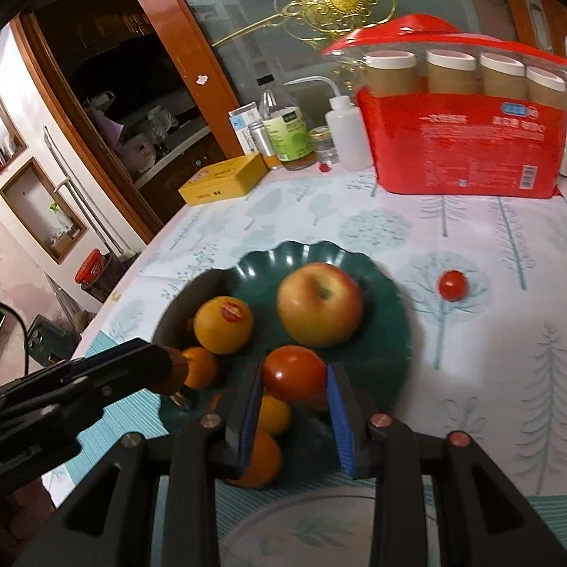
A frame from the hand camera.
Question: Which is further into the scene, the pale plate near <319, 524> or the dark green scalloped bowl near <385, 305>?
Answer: The dark green scalloped bowl, by depth.

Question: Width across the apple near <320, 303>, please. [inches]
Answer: Around 2.5 in, I'd say.

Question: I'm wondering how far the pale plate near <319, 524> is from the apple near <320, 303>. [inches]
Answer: Roughly 6.4 in.

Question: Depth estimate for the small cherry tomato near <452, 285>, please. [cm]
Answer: It's about 19.5 cm away.

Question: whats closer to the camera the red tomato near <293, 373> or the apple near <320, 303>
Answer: Pretty sure it's the red tomato.

